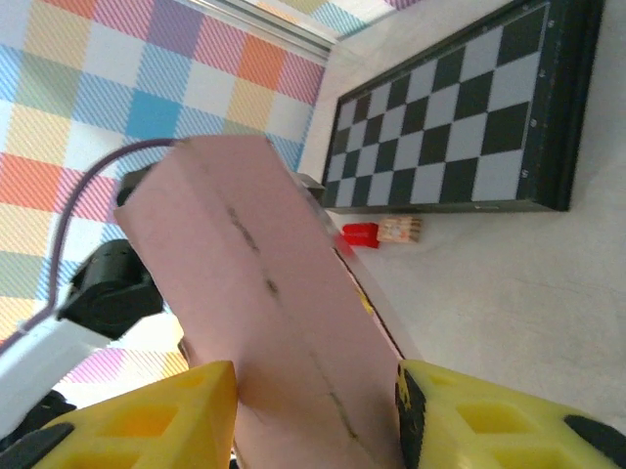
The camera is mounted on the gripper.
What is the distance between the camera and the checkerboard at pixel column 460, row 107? Around 0.362 metres.
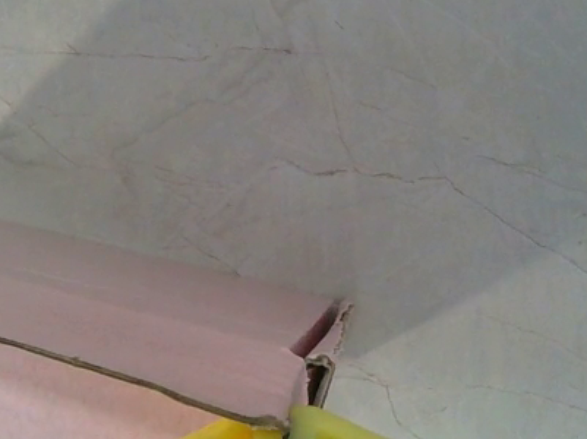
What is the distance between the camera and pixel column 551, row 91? Around 0.226 metres.
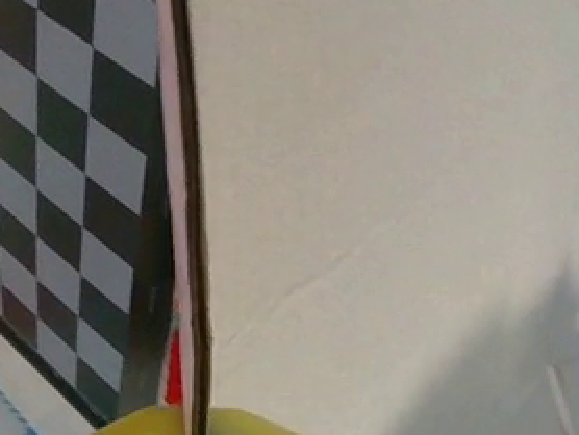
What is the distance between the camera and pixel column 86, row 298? Around 0.481 metres.
